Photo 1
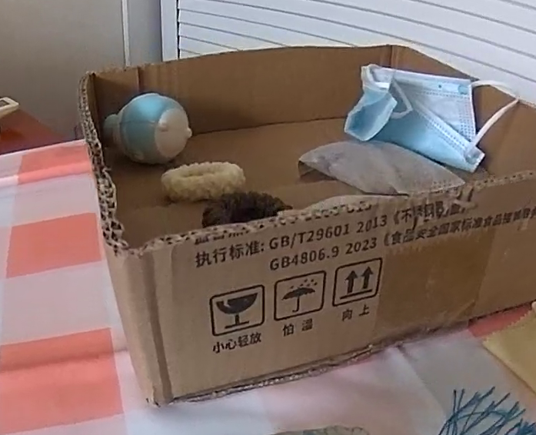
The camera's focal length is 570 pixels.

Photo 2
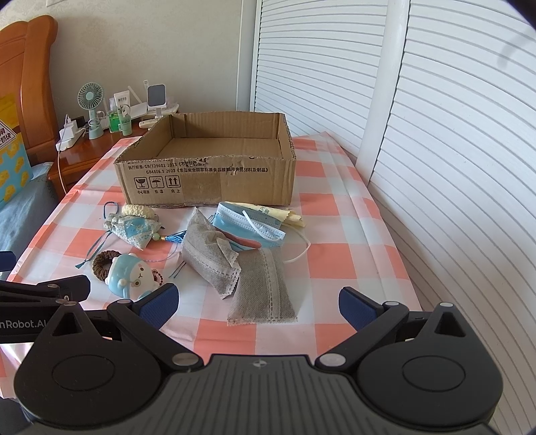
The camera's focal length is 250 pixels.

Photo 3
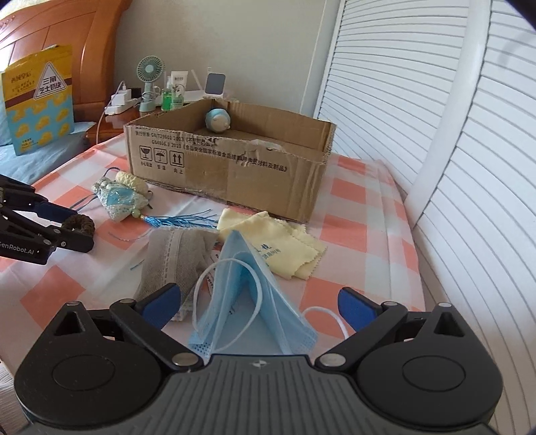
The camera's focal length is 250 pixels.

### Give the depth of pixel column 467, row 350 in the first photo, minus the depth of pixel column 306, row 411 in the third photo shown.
0.21 m

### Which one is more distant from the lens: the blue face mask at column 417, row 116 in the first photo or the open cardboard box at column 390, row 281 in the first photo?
The blue face mask

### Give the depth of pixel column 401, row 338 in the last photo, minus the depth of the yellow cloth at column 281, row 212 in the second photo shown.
-0.22 m

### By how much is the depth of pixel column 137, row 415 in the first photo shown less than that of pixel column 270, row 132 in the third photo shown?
0.25 m

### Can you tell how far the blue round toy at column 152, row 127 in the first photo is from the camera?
0.35 m

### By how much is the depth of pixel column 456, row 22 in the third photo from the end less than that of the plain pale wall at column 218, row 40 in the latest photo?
0.20 m

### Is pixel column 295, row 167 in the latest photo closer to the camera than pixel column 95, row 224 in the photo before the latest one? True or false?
True

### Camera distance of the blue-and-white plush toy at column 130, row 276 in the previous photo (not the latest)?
0.21 m

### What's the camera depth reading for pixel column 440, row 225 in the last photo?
0.31 m

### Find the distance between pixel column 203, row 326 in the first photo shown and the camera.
0.20 m

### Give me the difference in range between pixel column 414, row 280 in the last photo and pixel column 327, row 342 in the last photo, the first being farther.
0.06 m

